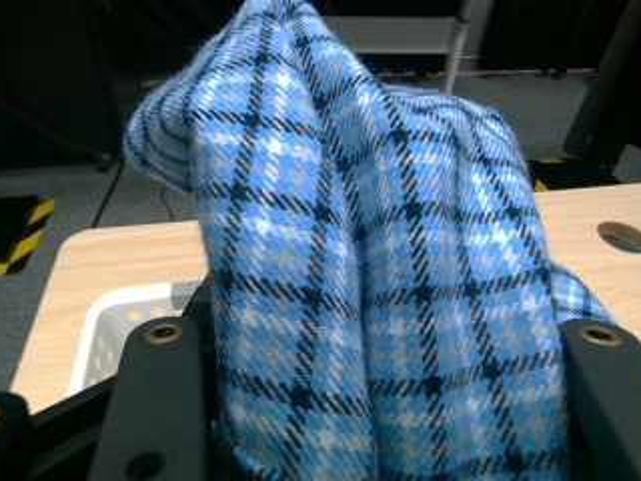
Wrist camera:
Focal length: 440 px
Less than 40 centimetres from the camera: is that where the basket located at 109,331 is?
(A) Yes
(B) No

(A) Yes

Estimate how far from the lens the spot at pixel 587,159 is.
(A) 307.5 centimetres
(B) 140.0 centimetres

(B) 140.0 centimetres

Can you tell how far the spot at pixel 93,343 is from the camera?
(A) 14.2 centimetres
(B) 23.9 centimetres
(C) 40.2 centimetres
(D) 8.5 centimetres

(B) 23.9 centimetres

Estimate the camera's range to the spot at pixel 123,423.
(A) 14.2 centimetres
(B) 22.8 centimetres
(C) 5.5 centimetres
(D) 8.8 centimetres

(C) 5.5 centimetres

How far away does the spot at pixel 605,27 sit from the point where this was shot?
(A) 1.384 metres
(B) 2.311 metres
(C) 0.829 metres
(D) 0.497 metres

(B) 2.311 metres

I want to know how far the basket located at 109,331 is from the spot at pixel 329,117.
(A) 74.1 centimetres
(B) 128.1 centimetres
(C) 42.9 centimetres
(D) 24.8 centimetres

(D) 24.8 centimetres

